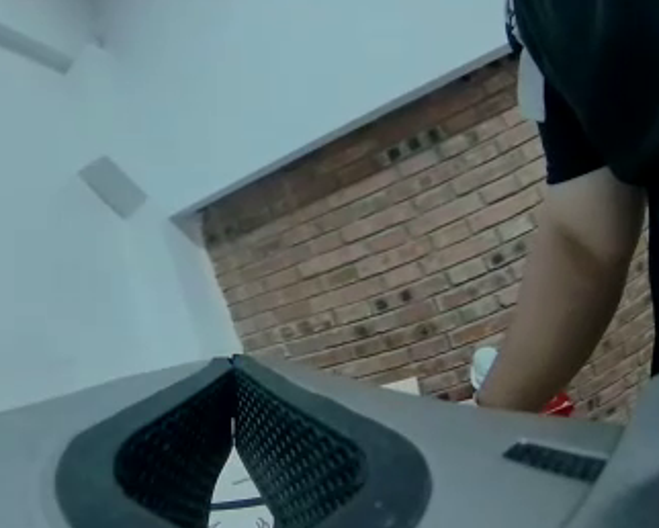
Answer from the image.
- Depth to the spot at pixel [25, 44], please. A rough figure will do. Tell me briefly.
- Seen from the camera, the spot at pixel [25, 44] lies at a depth of 52 cm.
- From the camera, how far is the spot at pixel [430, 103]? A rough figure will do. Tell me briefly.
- The camera sees the spot at pixel [430, 103] at a depth of 92 cm.
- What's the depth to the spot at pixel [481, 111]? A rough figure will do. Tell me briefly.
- From where the picture was taken, the spot at pixel [481, 111] is about 91 cm away.
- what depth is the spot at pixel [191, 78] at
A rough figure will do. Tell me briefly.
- Measured from the camera, the spot at pixel [191, 78] is 88 cm away.
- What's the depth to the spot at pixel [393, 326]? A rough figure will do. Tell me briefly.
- The distance between the lens and the spot at pixel [393, 326] is 101 cm.
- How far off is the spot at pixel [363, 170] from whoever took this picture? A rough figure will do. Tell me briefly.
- The spot at pixel [363, 170] lies at roughly 98 cm from the camera.
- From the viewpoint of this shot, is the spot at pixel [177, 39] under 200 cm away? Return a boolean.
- true
